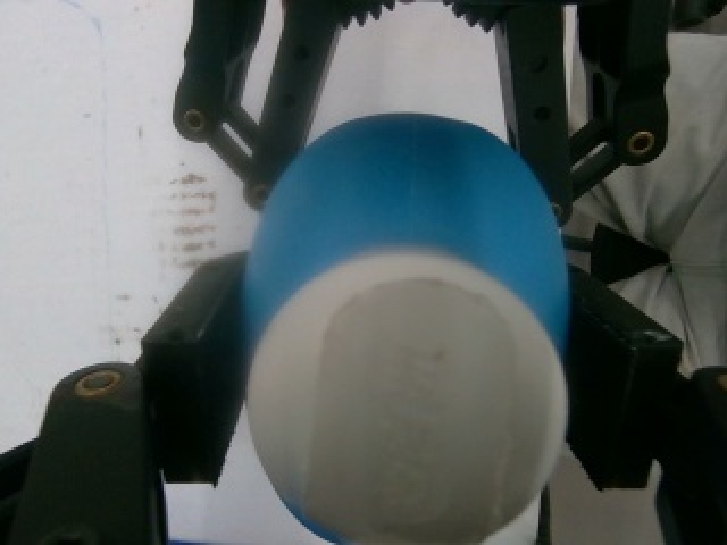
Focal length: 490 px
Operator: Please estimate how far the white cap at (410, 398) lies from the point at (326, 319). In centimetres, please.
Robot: 1.6 centimetres
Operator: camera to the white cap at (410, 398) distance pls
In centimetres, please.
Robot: 6.8 centimetres
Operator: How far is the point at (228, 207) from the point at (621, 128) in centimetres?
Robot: 26.0 centimetres
